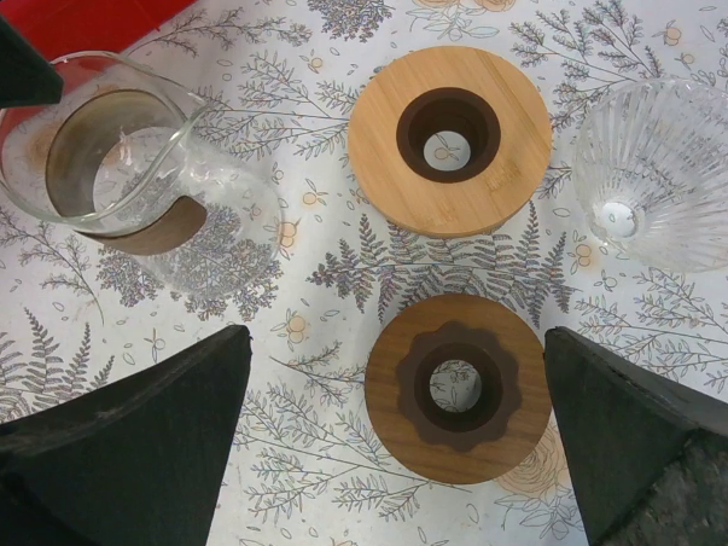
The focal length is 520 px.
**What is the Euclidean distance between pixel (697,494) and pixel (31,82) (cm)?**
25

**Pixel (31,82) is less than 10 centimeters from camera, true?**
no

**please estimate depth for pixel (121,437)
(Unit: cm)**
9

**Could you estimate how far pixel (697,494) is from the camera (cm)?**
7

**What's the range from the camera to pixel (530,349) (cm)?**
27

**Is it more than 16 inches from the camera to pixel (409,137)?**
no

